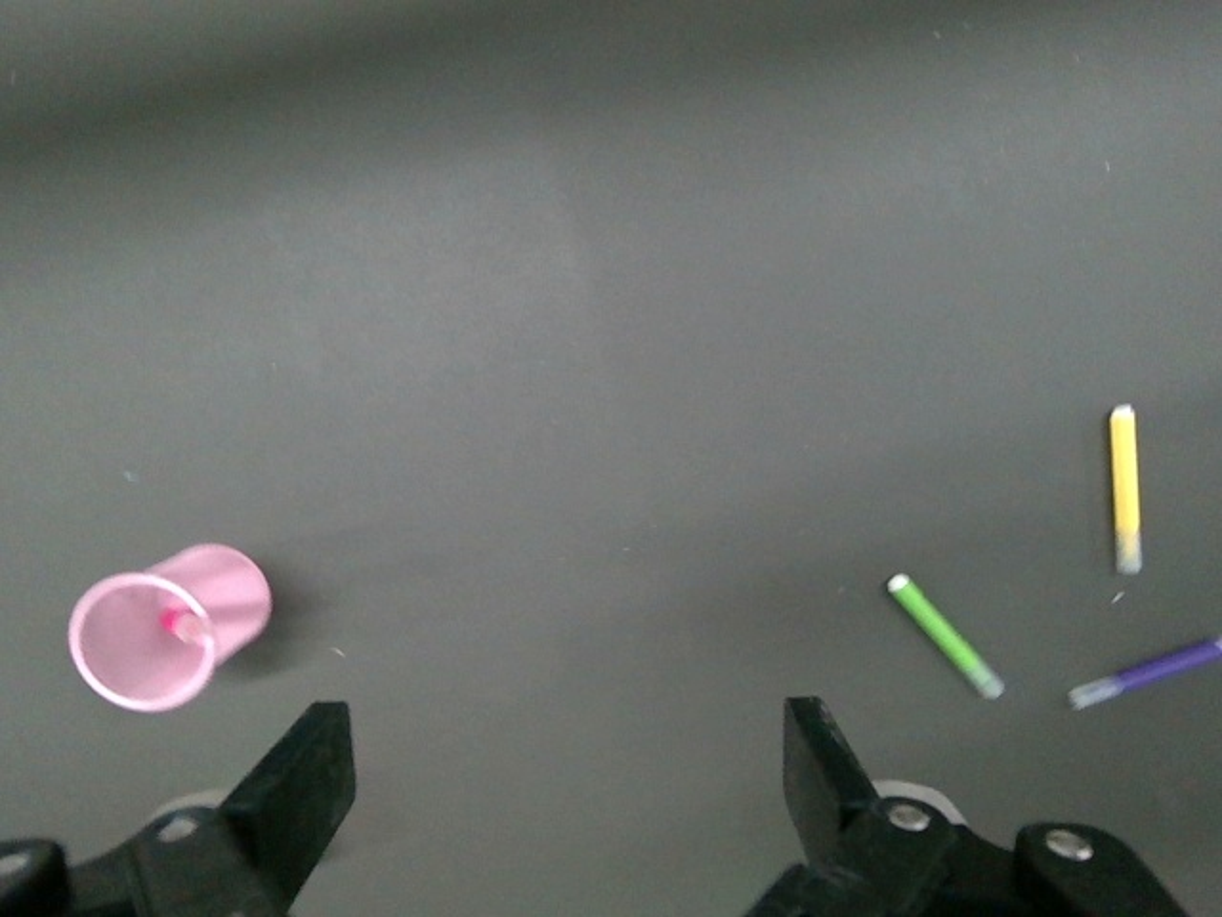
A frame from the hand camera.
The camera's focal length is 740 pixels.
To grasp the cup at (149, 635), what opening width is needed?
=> 8.7 centimetres
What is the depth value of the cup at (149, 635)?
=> 51.1 centimetres
